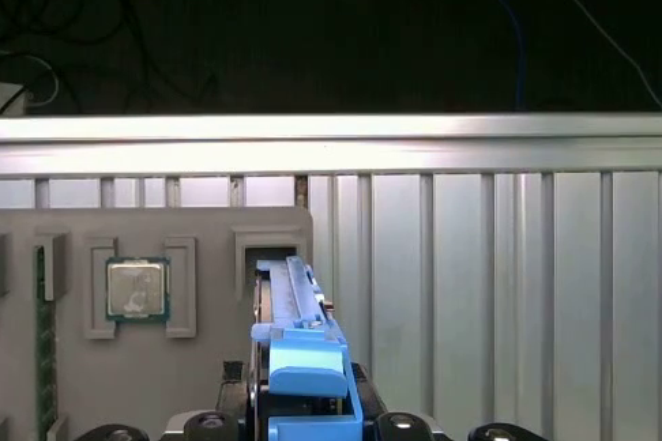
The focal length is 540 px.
### Is the processor chip located at 135,287's width under 5 cm?
1: Yes 2: No
1

### What's the z-distance of the grey holder tray located at 200,230 from the camera?
1: 32 cm 2: 17 cm
1

